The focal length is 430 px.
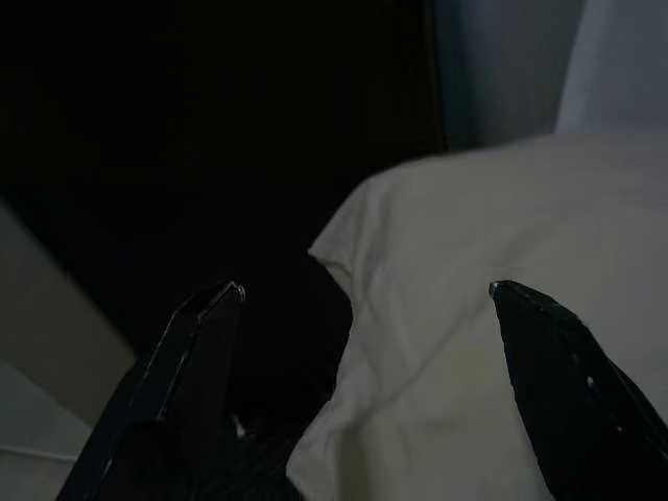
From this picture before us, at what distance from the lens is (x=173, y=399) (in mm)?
70

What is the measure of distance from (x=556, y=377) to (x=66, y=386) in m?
1.005

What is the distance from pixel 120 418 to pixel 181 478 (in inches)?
0.69

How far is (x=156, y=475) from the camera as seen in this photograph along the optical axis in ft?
0.230

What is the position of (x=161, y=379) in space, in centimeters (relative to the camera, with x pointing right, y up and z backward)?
(-3.0, -2.1, -7.1)

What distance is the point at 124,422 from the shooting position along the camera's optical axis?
65 mm

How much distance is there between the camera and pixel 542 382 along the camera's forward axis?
0.088m

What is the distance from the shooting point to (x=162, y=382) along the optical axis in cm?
7.1

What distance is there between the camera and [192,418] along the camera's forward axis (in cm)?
7.7

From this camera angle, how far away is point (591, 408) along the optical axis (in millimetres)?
73

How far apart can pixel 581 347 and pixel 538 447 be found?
0.103 ft

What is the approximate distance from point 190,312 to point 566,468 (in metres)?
0.082

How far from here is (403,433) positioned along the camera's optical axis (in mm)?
168

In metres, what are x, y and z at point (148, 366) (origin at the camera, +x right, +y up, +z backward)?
(-0.033, -0.020, -0.073)

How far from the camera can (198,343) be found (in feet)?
0.263

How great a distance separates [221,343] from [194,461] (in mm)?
25

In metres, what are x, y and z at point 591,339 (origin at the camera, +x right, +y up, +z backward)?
(0.050, -0.017, -0.083)
